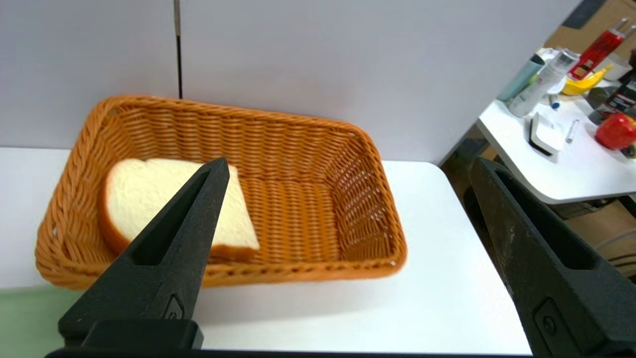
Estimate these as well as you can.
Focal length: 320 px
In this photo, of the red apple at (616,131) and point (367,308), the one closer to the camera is point (367,308).
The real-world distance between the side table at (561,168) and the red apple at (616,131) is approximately 241 mm.
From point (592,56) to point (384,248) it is 1086 mm.
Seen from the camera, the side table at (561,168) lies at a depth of 648 mm.
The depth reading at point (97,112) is 296 mm.
